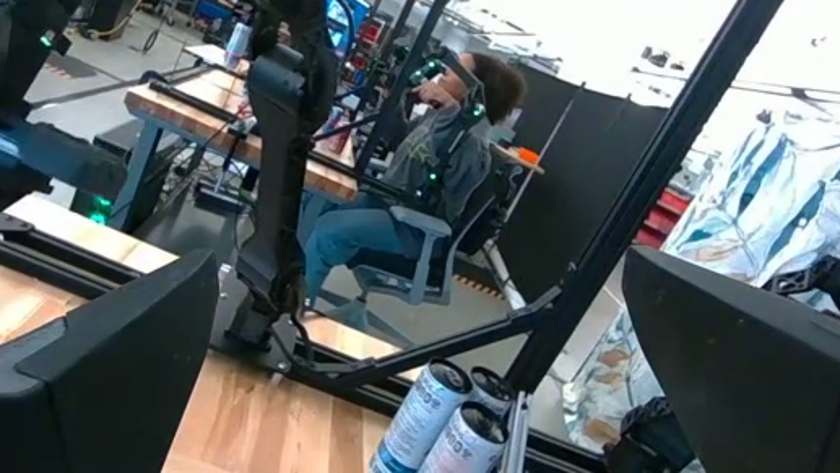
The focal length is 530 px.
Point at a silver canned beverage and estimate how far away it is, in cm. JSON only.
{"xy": [491, 390], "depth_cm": 59.1}
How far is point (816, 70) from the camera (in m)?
3.697
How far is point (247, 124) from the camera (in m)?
1.842
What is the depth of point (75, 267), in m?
0.703
